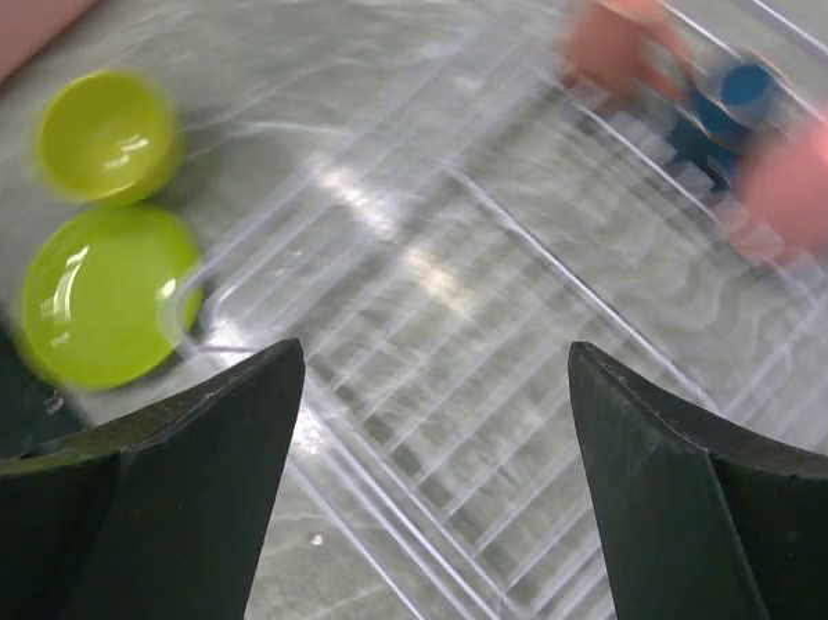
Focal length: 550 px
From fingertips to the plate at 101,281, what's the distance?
Roughly 41.5 centimeters
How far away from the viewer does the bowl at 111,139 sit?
Roughly 45.9 centimeters
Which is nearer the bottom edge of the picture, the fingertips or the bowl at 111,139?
The fingertips
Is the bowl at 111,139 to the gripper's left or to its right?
Left
